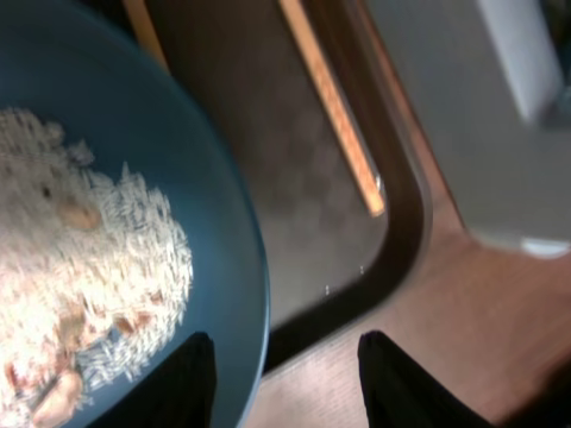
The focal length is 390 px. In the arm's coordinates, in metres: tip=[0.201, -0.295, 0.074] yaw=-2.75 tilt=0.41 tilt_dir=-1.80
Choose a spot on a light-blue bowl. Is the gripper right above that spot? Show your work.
Light-blue bowl: at (51, 64)
Where the gripper would land: (247, 287)
Offset right in the image ≈ -0.066 m
Offset up in the image ≈ 0.080 m
Image right, in the arm's axes = (cos(yaw), sin(yaw)) = (cos(-2.75), sin(-2.75)) = (-0.924, -0.382)
Image up, in the arm's axes = (-sin(yaw), cos(yaw)) = (0.382, -0.924)
Move = offset right × image right + offset up × image up = -0.066 × (-0.924, -0.382) + 0.080 × (0.382, -0.924) = (0.092, -0.049) m
New position = tip + move = (0.201, -0.295) + (0.092, -0.049) = (0.293, -0.344) m
Distance to move = √(0.092² + (-0.049)²) = 0.104 m
Lined up (within 0.02 m)? 0.104 ≥ 0.02, so no
